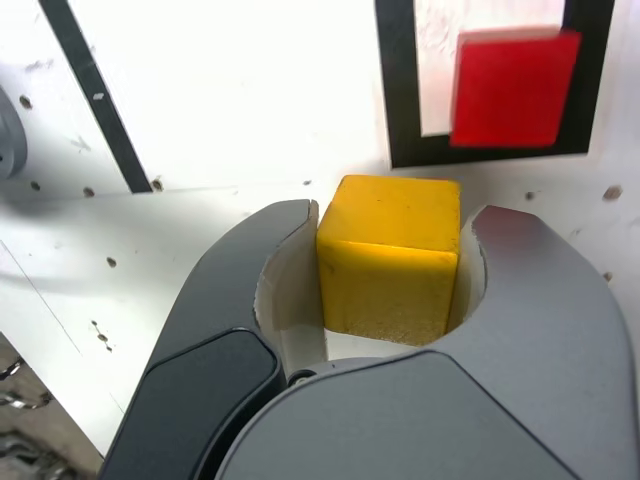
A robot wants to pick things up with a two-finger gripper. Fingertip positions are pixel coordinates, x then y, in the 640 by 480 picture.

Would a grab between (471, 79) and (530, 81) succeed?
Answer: No

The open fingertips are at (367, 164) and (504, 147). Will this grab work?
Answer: No

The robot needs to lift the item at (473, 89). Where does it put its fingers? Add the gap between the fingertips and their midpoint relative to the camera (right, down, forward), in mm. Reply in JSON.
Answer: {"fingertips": [[429, 82], [578, 77]], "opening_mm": 63, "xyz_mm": [84, -73, 176]}

